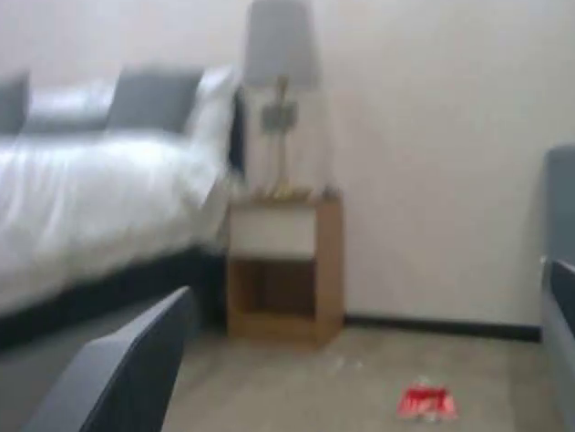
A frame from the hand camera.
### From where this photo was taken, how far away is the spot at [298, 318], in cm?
175.2cm, roughly.

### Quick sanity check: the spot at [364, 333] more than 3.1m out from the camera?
no

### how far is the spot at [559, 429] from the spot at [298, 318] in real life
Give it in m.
Looks like 0.957m.

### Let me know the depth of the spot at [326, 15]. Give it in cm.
Roughly 196.8cm from the viewpoint.

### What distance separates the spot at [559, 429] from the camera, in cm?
It's roughly 105.6cm from the lens.

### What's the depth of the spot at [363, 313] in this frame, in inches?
Maybe 77.4in.

